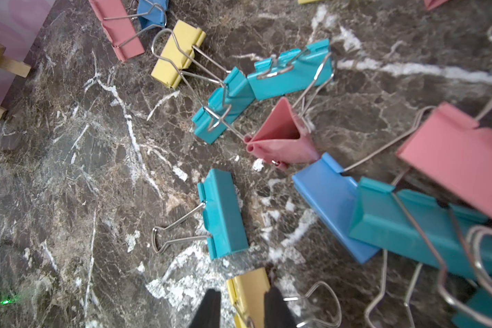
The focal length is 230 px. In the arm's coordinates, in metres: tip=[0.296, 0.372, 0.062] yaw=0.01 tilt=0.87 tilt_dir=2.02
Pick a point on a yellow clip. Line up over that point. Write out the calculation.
Yellow clip: pixel (248, 278)
Spot straight below the gripper: (276, 285)
Offset right in the image ~ -0.010 m
Offset up in the image ~ 0.004 m
Image right, in the arm's axes = (cos(yaw), sin(yaw)) = (cos(0.01), sin(0.01)) = (1.000, 0.010)
Image up, in the arm's axes = (-sin(yaw), cos(yaw)) = (-0.010, 1.000)
Move = offset right * image right + offset up * image up = -0.010 * (1.000, 0.010) + 0.004 * (-0.010, 1.000) = (-0.010, 0.004) m
Goal = tip + move = (0.296, 0.372) + (-0.010, 0.004) = (0.286, 0.376) m
Length of the move = sqrt((-0.010)**2 + 0.004**2) = 0.011 m
Already lined up (within 0.02 m)? 0.011 < 0.02, so yes
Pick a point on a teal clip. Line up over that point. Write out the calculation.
Teal clip: pixel (225, 213)
Spot straight below the gripper: (276, 285)
Offset right in the image ~ -0.025 m
Offset up in the image ~ 0.038 m
Image right, in the arm's axes = (cos(yaw), sin(yaw)) = (cos(0.01), sin(0.01)) = (1.000, 0.010)
Image up, in the arm's axes = (-sin(yaw), cos(yaw)) = (-0.010, 1.000)
Move = offset right * image right + offset up * image up = -0.025 * (1.000, 0.010) + 0.038 * (-0.010, 1.000) = (-0.025, 0.038) m
Goal = tip + move = (0.296, 0.372) + (-0.025, 0.038) = (0.271, 0.410) m
Length of the move = sqrt((-0.025)**2 + 0.038**2) = 0.045 m
Already lined up (within 0.02 m)? 0.045 >= 0.02, so no
